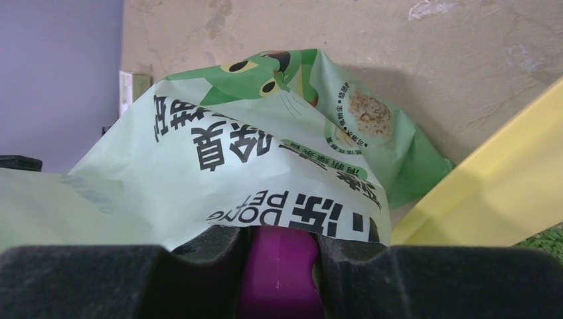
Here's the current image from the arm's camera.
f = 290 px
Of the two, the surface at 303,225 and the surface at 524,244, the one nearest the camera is the surface at 303,225.
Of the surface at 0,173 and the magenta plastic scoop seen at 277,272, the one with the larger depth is the surface at 0,173.
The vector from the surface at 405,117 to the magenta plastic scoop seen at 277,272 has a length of 161 mm.
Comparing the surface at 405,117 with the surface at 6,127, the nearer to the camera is the surface at 405,117.
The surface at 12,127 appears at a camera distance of 553 mm.
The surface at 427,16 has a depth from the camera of 223 mm.
